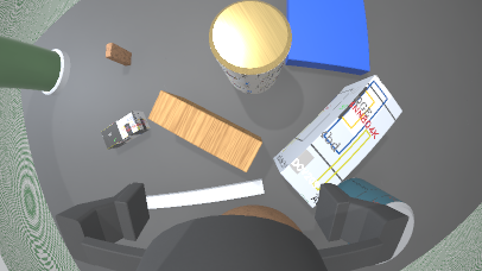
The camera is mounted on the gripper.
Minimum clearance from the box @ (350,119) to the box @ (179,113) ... 1 inch
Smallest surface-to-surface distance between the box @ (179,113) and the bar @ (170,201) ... 1 inch
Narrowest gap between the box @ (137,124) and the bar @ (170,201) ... 3 inches
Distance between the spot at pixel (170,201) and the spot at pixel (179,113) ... 6 inches
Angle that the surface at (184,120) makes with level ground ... 0°
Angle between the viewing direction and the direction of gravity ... 5°
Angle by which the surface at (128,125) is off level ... 0°
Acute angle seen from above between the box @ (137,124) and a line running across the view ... 26°
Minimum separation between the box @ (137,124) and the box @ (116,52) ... 3 inches
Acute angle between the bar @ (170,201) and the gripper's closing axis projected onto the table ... 12°
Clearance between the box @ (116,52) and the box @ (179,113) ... 4 inches
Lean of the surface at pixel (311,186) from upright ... 90°
